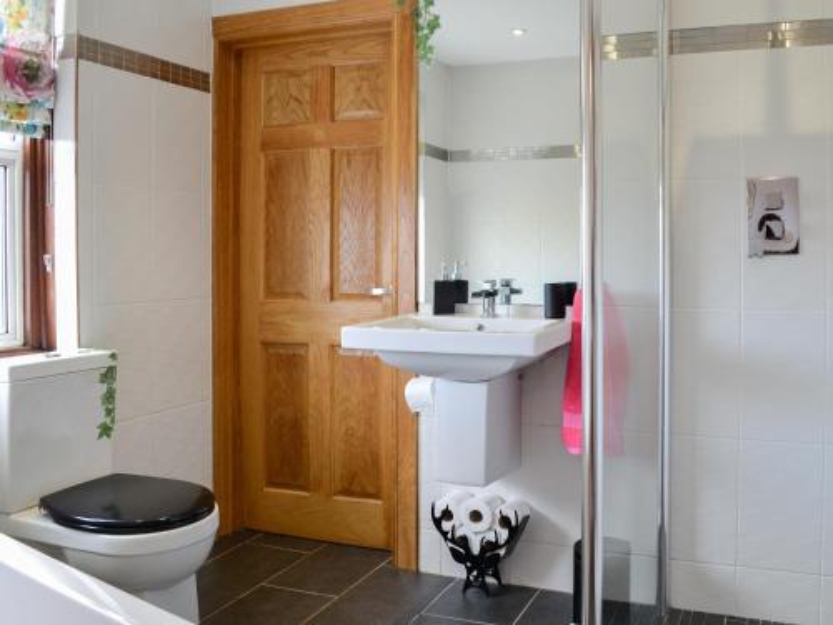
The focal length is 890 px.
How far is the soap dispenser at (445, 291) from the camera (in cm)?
307.4
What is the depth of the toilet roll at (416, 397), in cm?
290.4
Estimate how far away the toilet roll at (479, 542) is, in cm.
291.8
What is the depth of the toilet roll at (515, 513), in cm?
290.8
